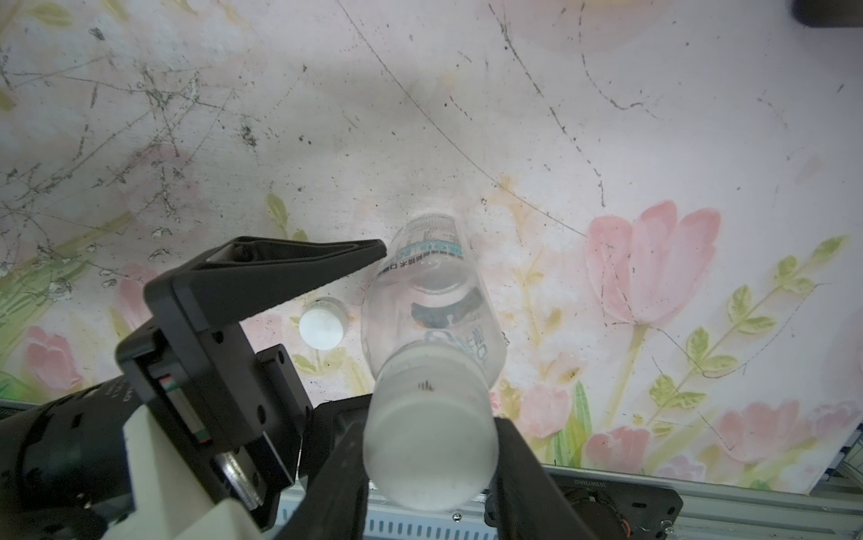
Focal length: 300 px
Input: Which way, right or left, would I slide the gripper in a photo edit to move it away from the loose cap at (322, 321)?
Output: right
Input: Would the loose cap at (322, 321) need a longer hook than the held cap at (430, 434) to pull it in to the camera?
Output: yes
